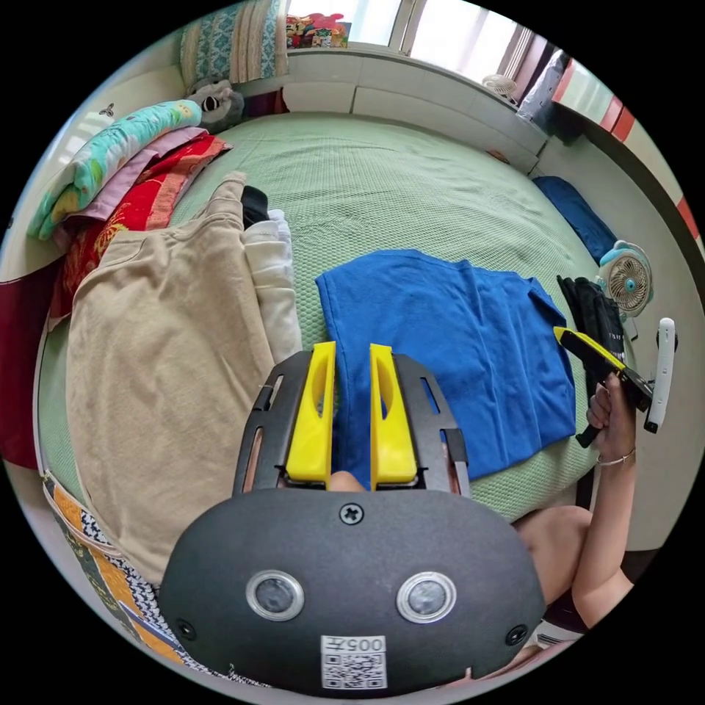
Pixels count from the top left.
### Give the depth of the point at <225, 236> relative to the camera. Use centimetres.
11.4 cm

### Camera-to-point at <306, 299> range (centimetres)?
23.1 cm

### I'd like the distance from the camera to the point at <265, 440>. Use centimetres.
6.9 cm

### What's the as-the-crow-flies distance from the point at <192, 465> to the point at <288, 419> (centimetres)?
11.7 cm

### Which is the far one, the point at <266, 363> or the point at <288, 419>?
The point at <266, 363>

